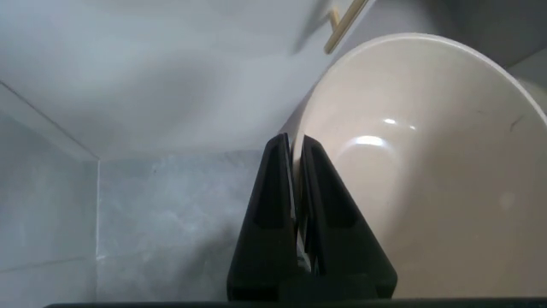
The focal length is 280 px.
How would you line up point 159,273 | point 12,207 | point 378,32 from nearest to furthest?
point 12,207 < point 378,32 < point 159,273

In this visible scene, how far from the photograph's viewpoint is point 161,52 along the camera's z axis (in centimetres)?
29.1

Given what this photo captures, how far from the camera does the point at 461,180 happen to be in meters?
0.163

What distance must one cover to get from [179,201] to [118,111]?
396 mm

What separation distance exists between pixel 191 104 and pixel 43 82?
0.177m

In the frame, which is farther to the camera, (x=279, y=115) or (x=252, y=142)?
(x=252, y=142)

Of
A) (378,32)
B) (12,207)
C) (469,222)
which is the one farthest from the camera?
(378,32)

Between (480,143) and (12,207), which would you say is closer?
(480,143)

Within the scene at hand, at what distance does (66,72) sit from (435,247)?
0.369 metres

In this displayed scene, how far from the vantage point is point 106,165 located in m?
0.720

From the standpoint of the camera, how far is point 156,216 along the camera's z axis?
72.3 cm

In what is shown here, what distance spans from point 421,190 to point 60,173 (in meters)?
0.595

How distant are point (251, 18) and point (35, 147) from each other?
405mm

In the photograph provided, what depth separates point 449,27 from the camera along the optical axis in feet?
1.995

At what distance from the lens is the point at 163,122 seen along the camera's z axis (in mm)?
468

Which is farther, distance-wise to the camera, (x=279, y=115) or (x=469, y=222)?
(x=279, y=115)

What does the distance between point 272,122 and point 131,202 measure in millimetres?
435

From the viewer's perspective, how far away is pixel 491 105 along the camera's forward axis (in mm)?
144

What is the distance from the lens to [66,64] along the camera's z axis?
0.922ft

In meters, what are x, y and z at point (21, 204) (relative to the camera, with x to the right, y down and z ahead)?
(-0.370, 0.071, 0.407)

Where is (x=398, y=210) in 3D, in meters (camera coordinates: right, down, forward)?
(0.079, 0.033, 0.175)

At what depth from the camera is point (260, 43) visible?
0.307 m

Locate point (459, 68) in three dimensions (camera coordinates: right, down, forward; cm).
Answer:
(9.4, -4.4, 13.9)
